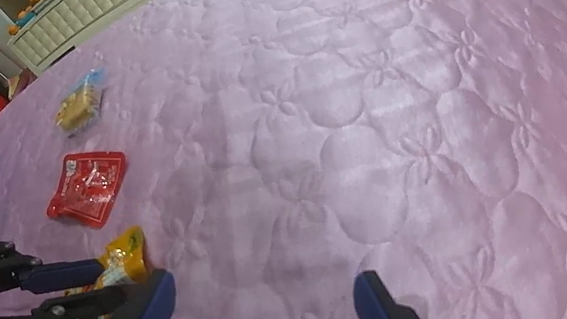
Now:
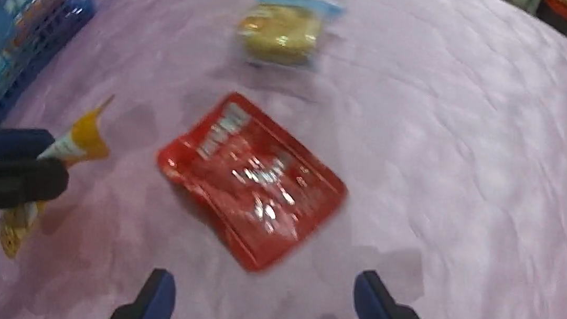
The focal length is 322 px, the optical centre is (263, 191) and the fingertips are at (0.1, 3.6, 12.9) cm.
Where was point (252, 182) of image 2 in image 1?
[84, 187]
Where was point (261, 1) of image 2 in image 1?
[62, 100]
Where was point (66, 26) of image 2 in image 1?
out of view
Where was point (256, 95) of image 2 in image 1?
[79, 148]
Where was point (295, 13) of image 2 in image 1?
[75, 93]
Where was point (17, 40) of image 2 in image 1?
out of view
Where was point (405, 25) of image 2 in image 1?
[145, 45]
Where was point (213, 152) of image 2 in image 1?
[66, 190]
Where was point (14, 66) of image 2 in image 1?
out of view
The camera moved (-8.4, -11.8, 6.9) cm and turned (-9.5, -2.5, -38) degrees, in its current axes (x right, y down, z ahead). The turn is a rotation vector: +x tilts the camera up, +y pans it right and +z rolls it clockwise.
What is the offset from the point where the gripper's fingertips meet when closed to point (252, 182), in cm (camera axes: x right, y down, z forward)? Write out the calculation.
Same point in image 1: (84, 187)
Lens distortion: too large to triangulate
Estimated depth ~ 15.5 cm
Right of the camera = (x - centre x) * depth / focal length = (252 - 263) * 15.5 / 322 = -0.5 cm
Down from the camera = (y - centre y) * depth / focal length = (182 - 191) * 15.5 / 322 = -0.4 cm
Offset = (right, down, depth) - fingertips = (-0.5, -0.4, 15.5) - (0.1, 3.6, 12.9) = (-0.6, -4.0, 2.6) cm
Would closing now pinch that exact spot? no
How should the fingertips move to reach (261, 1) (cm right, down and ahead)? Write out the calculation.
Same point in image 1: (62, 100)
Lens distortion: too large to triangulate
Estimated depth ~ 19.9 cm
Right of the camera ~ -0.1 cm
Down from the camera ~ -13.4 cm
Offset = (right, down, depth) - fingertips = (-0.1, -13.4, 19.9) - (0.1, 3.6, 12.9) = (-0.2, -17.0, 7.0) cm
Would closing now pinch that exact spot? no
